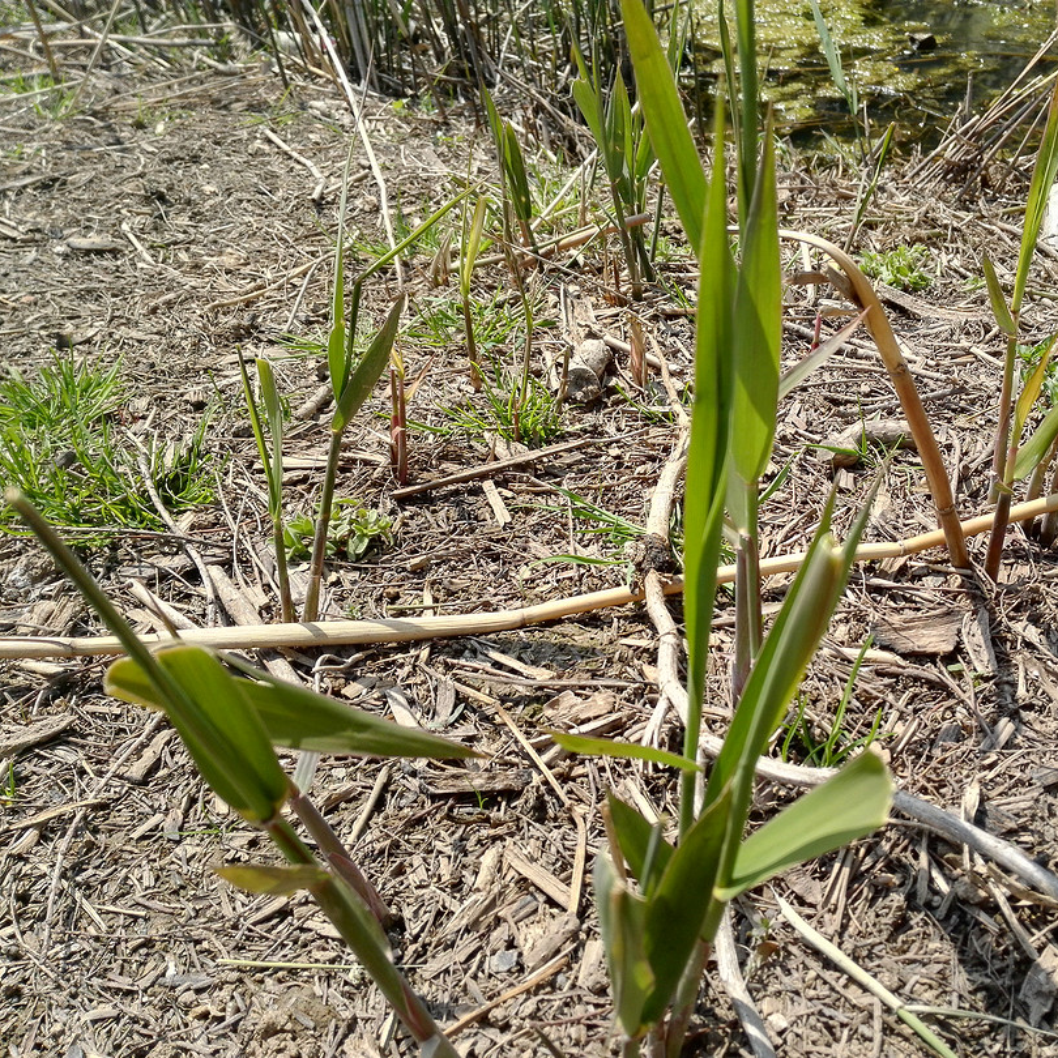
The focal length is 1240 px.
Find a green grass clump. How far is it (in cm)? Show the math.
Location: (511, 409)
Edges: (447, 408), (562, 417)
Size in the image = sqrt((562 - 447)^2 + (417 - 408)^2) = 115 px
Physical size ≈ 9.0 cm
Depth = focal length * physical size / size in the image = 1240 * 9.0 / 115 = 97.0 cm
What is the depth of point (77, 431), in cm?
94.0
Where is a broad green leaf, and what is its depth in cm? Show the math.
Location: (707, 423)
Edges: (634, 0), (695, 734)
Size in the image = sqrt((695 - 634)^2 + (734 - 0)^2) = 737 px
Physical size ≈ 28.4 cm
Depth = focal length * physical size / size in the image = 1240 * 28.4 / 737 = 47.8 cm
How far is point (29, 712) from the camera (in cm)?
76.5
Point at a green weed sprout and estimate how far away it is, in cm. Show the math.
Location: (269, 465)
Edges: (259, 358), (289, 621)
Size in the image = sqrt((289 - 259)^2 + (621 - 358)^2) = 265 px
Physical size ≈ 15.4 cm
Depth = focal length * physical size / size in the image = 1240 * 15.4 / 265 = 72.1 cm
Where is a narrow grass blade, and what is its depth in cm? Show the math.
Location: (756, 331)
Edges: (745, 528), (771, 133)
Size in the image = sqrt((771 - 745)^2 + (528 - 133)^2) = 396 px
Physical size ≈ 15.3 cm
Depth = focal length * physical size / size in the image = 1240 * 15.3 / 396 = 47.9 cm
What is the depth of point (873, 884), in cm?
66.6
